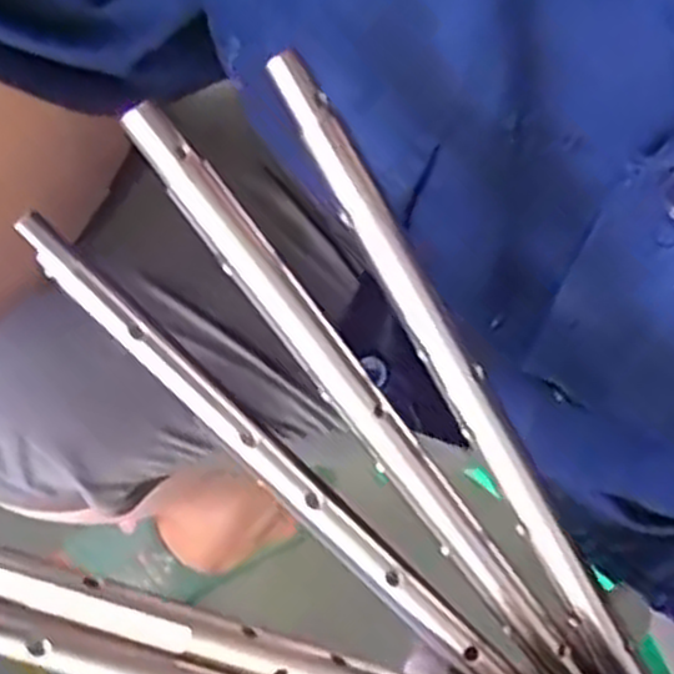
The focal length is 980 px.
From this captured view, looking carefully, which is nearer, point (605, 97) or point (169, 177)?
point (169, 177)

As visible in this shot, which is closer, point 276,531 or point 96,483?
point 96,483

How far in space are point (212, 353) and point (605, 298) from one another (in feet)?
0.592

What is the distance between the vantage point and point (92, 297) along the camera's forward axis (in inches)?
7.89

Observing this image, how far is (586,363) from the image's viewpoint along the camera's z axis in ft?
0.879

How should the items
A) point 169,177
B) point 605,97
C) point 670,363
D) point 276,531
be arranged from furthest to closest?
point 276,531 > point 670,363 > point 605,97 > point 169,177

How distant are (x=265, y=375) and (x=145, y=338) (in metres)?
0.202

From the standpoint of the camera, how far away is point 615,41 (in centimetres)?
20.4

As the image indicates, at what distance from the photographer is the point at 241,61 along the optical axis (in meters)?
0.250

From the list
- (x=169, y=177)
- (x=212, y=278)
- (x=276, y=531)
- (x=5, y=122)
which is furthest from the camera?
(x=276, y=531)

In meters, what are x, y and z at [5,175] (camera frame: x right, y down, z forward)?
(-0.100, -0.048, 0.293)

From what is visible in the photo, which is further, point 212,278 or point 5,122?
point 212,278

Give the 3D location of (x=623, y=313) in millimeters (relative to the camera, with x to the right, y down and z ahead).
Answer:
(70, -5, 242)

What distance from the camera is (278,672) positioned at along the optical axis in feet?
0.616

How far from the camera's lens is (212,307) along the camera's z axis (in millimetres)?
379

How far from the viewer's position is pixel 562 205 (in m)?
0.231

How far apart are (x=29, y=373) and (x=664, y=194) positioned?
0.218 meters

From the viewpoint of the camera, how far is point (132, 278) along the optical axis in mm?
349

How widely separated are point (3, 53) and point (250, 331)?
15.3 cm

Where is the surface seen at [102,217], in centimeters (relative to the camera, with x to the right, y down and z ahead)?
(-8.1, -4.1, 33.8)

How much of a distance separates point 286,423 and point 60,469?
0.327ft

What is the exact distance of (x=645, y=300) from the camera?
23.4 cm

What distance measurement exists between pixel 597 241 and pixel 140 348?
10.8 cm
